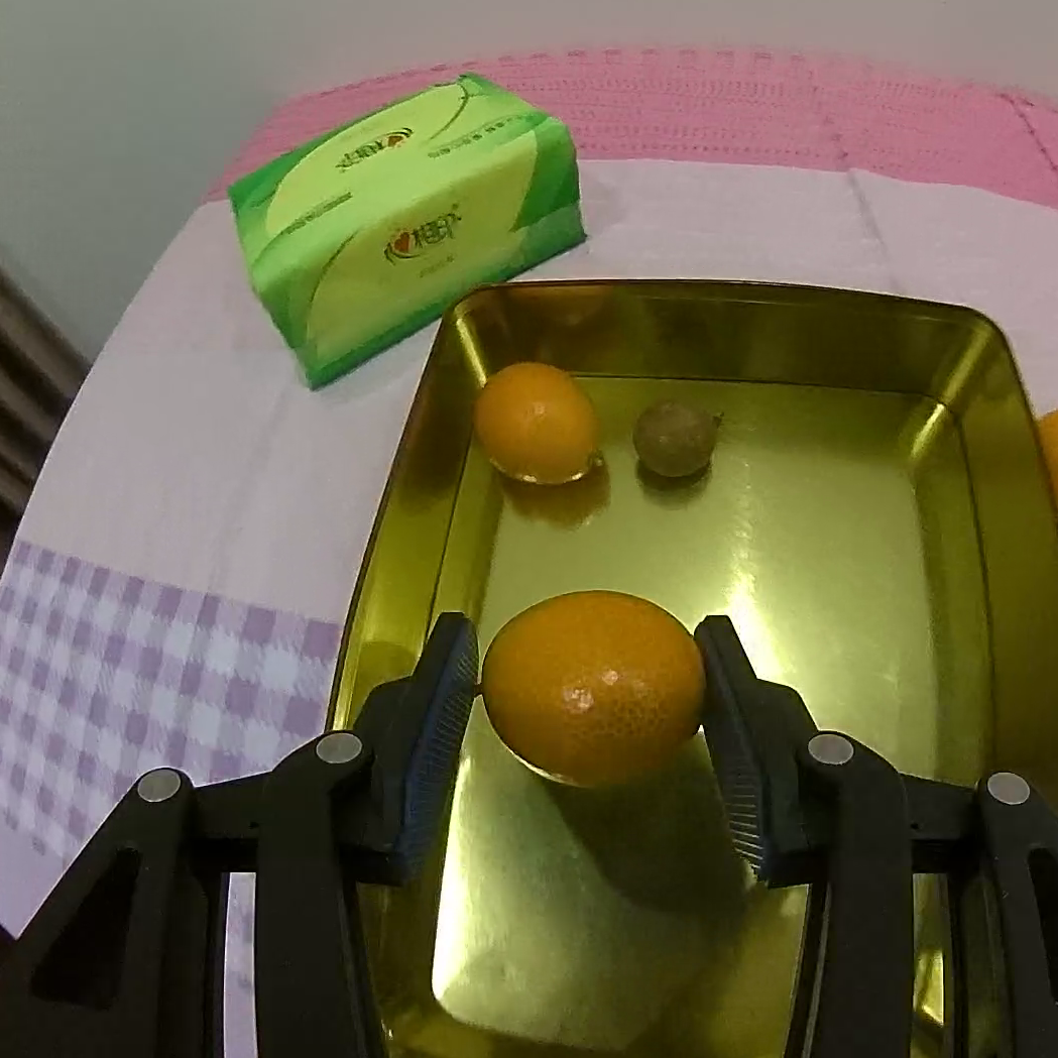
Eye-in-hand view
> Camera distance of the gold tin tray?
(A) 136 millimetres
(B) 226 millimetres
(A)
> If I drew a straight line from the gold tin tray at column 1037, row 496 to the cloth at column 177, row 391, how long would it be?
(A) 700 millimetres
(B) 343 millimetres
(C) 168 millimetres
(B)
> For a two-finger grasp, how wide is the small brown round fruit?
25 millimetres.
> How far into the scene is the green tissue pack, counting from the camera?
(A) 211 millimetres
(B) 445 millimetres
(A)
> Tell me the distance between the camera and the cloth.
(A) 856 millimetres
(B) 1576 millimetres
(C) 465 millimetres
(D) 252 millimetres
(D)
